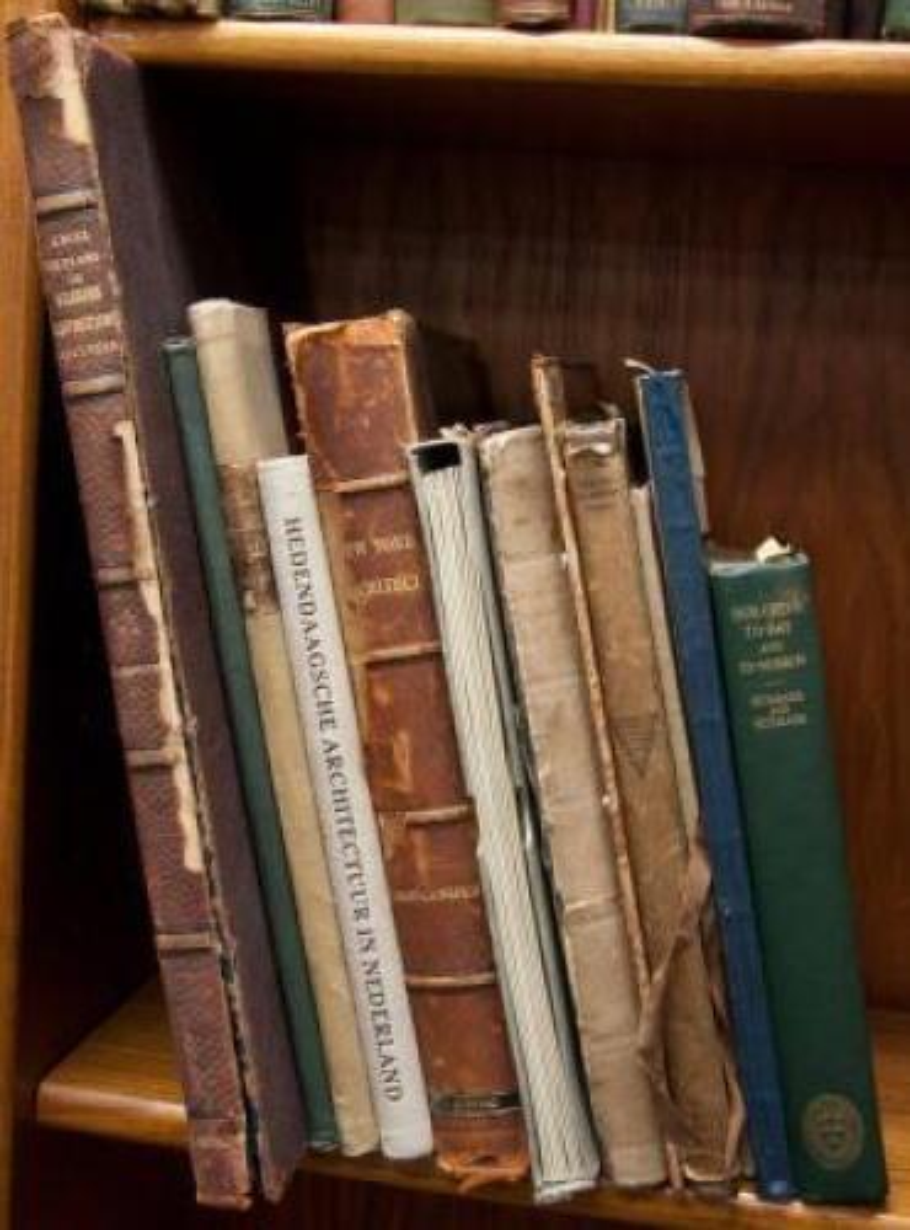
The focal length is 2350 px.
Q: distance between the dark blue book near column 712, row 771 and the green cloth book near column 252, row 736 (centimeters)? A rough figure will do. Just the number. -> 17
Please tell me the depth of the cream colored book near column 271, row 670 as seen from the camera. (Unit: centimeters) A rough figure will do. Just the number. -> 88
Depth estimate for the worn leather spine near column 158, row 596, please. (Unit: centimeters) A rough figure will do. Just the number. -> 85
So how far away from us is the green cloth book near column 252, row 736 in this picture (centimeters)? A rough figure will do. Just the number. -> 88
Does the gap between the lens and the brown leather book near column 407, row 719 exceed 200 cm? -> no
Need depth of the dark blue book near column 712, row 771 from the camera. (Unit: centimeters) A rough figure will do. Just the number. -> 84
